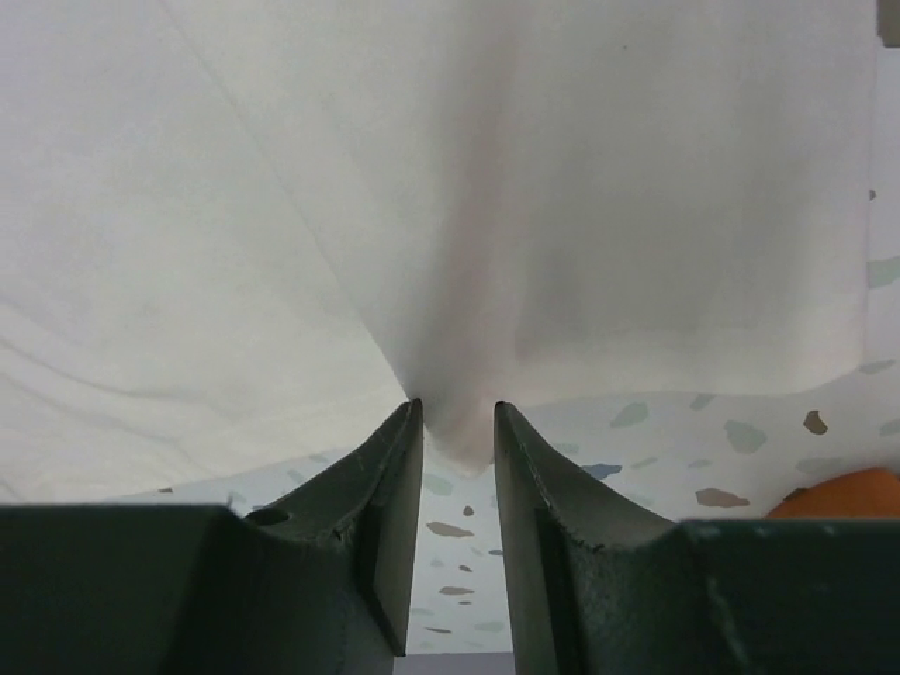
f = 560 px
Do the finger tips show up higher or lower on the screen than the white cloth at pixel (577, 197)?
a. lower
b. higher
a
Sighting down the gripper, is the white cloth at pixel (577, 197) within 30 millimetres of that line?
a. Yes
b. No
b
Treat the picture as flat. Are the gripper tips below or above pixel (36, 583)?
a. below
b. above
b
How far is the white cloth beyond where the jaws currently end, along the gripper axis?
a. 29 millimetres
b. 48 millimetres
a
